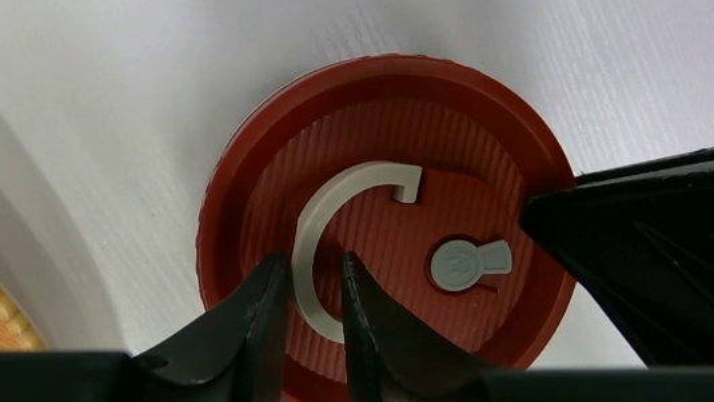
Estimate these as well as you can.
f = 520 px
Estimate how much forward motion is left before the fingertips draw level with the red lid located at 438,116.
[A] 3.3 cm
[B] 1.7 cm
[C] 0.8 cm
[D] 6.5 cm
A

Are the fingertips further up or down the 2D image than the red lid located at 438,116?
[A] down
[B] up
A

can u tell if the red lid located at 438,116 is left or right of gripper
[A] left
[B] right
B

